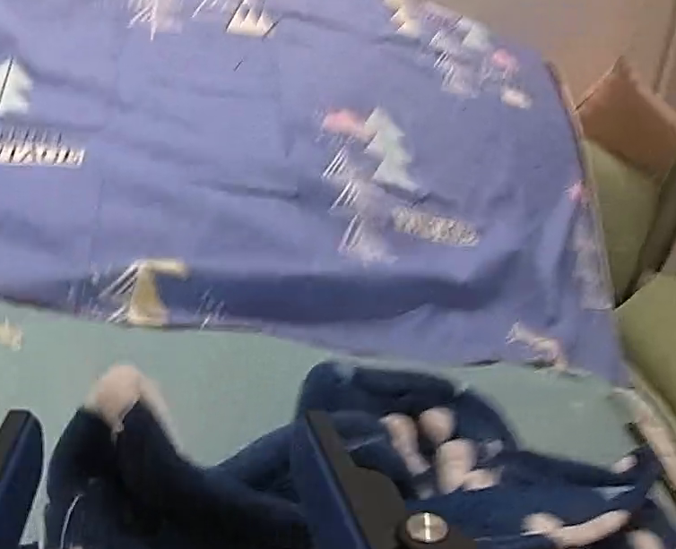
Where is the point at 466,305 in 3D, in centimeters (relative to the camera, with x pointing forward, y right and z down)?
(79.2, 19.0, 4.3)

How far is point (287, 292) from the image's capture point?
59.5cm

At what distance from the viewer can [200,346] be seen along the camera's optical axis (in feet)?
1.31

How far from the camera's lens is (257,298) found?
569mm

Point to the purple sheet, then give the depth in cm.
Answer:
(153, 141), 64.3 cm

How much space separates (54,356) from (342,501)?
0.928ft

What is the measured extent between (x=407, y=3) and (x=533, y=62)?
366mm

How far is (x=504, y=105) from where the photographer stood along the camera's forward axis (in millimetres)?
1099

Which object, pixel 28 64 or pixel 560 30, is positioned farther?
pixel 560 30

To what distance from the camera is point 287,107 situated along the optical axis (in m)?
0.79

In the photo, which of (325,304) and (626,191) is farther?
(626,191)

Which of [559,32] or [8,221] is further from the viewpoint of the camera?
[559,32]

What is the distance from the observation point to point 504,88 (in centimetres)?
112.3

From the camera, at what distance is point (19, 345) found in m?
0.30

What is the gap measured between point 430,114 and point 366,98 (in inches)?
5.55

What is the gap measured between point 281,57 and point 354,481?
2.760ft

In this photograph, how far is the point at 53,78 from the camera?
645mm

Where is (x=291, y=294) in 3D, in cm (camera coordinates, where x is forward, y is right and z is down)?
(59.9, -5.0, 2.1)
